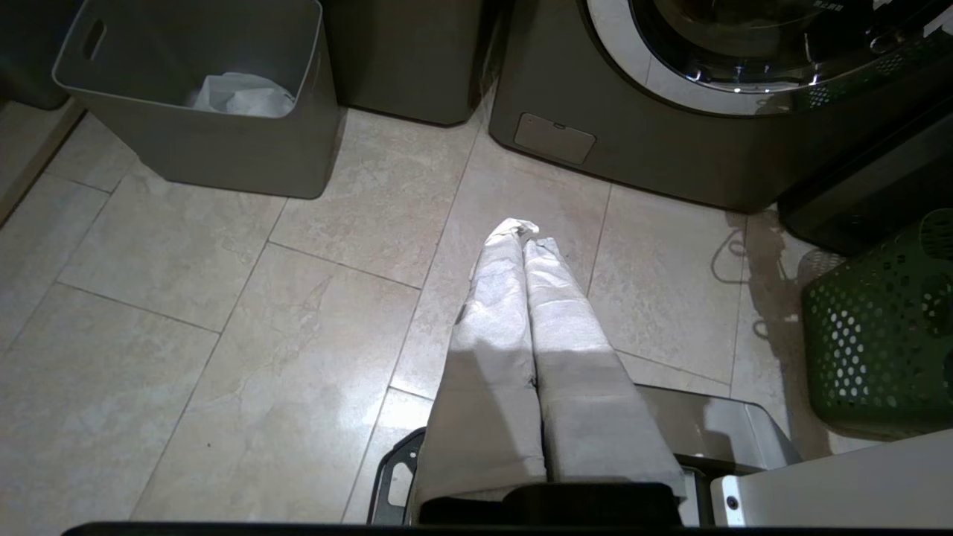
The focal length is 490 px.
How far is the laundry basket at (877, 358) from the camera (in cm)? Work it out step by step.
Actual span ≈ 33.8 cm
Endpoints: (877, 246), (877, 432)
Span in the image = 432 - 246 = 186 px
Depth = focal length * actual span / span in the image = 490 * 33.8 / 186 = 89.0 cm
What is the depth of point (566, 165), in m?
1.15
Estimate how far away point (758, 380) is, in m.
1.02
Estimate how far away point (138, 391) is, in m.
0.90
